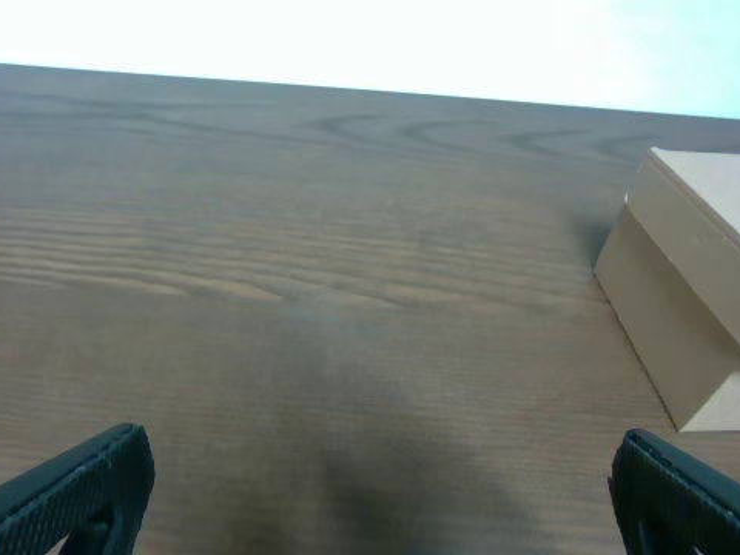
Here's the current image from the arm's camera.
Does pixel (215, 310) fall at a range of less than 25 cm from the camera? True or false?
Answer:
False.
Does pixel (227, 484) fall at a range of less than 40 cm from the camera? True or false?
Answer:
True.
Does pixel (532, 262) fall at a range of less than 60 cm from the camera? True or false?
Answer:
True.
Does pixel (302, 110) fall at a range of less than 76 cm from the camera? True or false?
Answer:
True.
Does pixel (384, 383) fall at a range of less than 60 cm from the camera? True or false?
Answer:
True.
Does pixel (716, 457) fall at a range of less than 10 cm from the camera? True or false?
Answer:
False.
